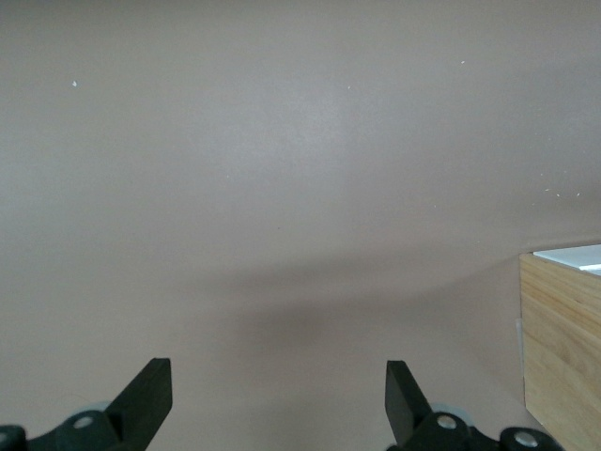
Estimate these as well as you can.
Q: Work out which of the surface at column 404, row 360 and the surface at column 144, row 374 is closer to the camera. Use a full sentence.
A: The nearer to the camera, of the surface at column 404, row 360 and the surface at column 144, row 374, is the surface at column 144, row 374.
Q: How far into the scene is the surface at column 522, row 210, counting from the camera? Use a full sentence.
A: The distance between the lens and the surface at column 522, row 210 is 537mm.
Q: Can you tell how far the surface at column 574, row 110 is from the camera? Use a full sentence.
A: The scene depth at the surface at column 574, row 110 is 517mm.
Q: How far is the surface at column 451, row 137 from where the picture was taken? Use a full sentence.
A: The surface at column 451, row 137 appears at a camera distance of 525mm.
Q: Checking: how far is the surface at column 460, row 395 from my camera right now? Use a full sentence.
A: Seen from the camera, the surface at column 460, row 395 lies at a depth of 576mm.
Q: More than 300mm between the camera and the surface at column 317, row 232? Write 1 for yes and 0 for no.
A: 1
